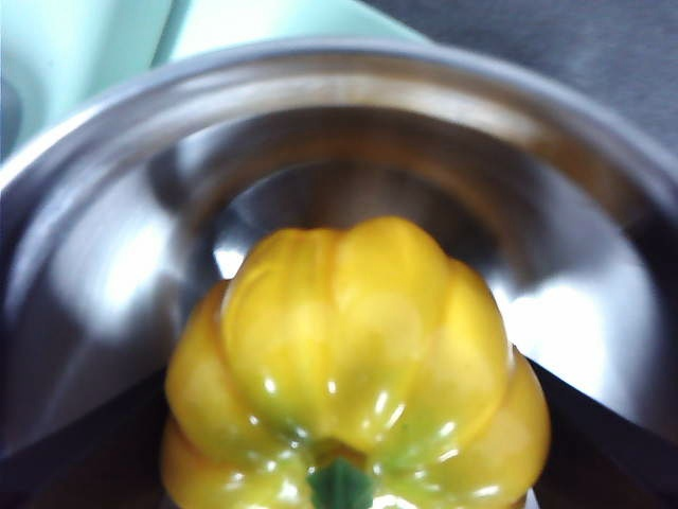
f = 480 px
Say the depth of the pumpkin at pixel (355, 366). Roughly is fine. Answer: Roughly 8 centimeters
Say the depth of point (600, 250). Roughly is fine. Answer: Roughly 13 centimeters
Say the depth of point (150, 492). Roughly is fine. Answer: Roughly 10 centimeters
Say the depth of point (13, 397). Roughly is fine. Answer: Roughly 13 centimeters
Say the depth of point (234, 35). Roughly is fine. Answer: Roughly 14 centimeters
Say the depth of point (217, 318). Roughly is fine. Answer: Roughly 9 centimeters
